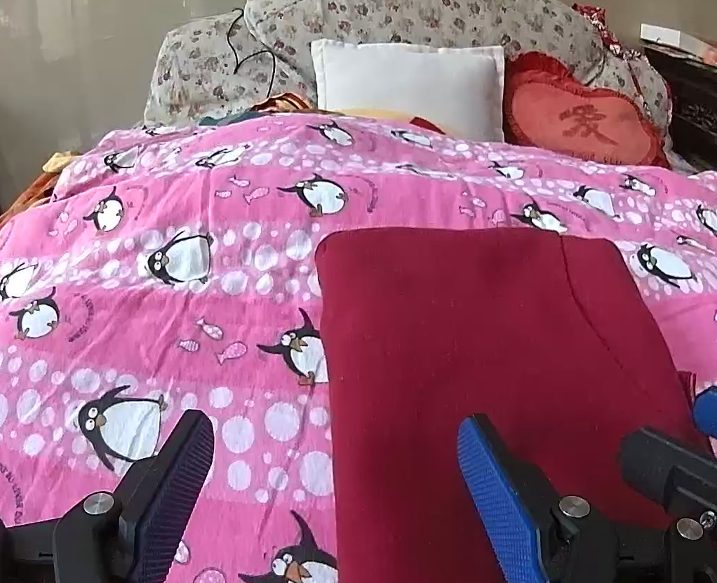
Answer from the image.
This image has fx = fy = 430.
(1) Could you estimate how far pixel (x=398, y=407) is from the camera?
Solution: 6.3 inches
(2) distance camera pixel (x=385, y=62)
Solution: 31.3 inches
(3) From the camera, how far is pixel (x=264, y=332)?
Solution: 10.5 inches
